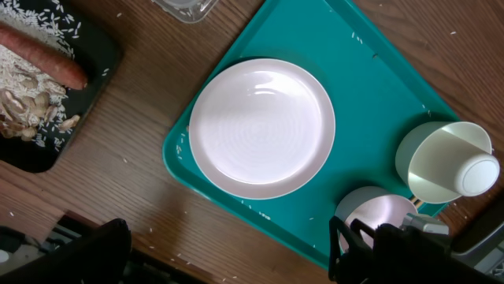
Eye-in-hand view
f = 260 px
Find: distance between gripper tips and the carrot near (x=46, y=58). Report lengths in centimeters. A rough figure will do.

Estimated at 29 cm.

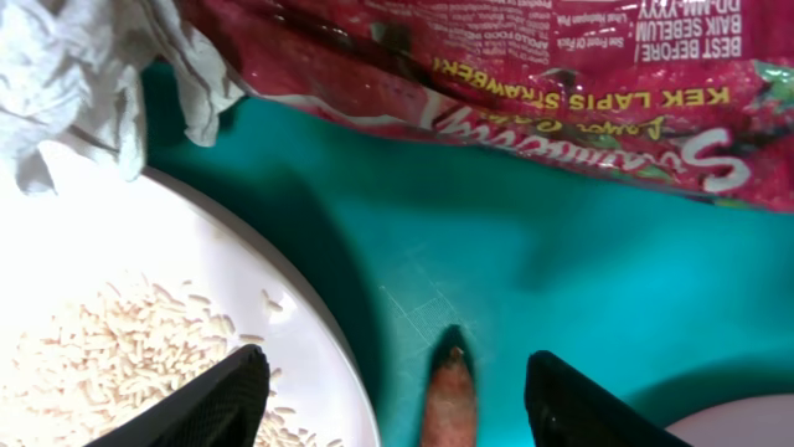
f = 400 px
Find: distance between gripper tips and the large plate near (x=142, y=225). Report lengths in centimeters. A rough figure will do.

Estimated at 8 cm.

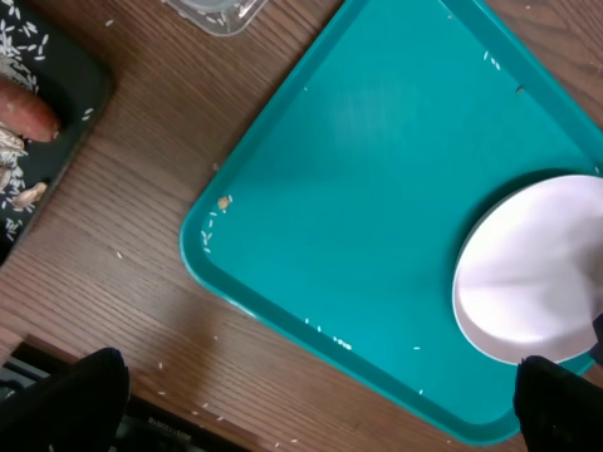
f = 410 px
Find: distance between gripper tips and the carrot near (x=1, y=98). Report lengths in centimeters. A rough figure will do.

Estimated at 29 cm.

